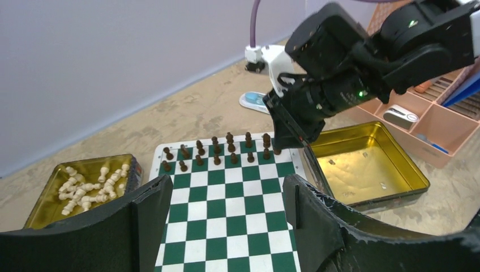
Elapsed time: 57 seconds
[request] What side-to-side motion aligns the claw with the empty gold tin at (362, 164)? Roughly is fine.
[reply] 257 millimeters right, more or less.
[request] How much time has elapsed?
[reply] 57 seconds
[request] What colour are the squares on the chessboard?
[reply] The squares are dark green and white.
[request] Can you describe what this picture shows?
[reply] A black robot arm reaches over a chessboard with dark pieces set up at its far end, with a tray of pale pieces on the left and another tray on the right.
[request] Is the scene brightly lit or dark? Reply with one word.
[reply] Bright
